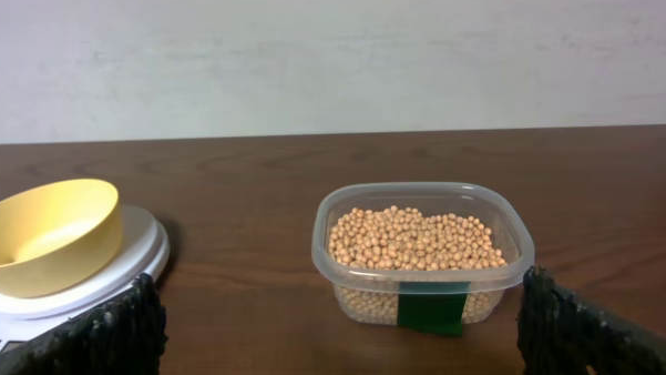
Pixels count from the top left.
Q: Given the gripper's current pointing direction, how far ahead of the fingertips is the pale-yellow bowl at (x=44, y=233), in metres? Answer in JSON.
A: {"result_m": 0.208}
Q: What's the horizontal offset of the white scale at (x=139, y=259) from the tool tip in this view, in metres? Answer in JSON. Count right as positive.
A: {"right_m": -0.175}
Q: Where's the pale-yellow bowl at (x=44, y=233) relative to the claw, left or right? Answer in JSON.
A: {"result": "left"}
